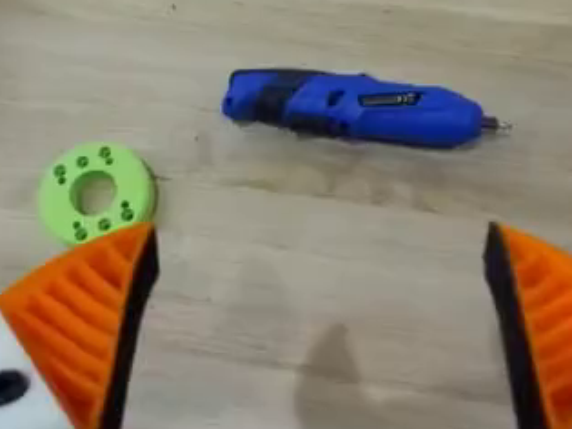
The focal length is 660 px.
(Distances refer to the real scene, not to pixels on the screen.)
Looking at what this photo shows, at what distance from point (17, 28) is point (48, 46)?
0.119ft

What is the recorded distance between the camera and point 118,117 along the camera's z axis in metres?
0.570

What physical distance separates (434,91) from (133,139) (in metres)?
0.251

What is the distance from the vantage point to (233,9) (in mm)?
588

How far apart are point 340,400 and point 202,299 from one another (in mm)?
131

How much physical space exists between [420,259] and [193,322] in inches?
7.20

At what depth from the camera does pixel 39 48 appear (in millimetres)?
595

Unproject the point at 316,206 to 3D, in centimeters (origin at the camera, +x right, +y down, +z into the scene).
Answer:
(2.5, -0.7, 53.4)

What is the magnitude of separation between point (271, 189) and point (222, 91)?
0.099 metres

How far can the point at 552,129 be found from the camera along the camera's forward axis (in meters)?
0.533

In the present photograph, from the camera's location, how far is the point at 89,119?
0.572m

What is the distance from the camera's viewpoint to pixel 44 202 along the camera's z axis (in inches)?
21.06

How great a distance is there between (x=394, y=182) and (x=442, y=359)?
0.467 feet

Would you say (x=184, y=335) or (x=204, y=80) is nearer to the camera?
(x=184, y=335)

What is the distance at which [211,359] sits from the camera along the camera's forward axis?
509mm

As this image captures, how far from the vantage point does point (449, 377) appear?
1.607 ft

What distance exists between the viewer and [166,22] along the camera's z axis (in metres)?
0.591

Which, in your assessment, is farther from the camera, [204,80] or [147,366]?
[204,80]

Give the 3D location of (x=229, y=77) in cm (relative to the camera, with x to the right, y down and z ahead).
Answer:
(-4.6, -11.2, 54.2)

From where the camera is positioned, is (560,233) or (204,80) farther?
(204,80)

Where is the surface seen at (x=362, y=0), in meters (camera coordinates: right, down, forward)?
(0.067, -0.188, 0.580)
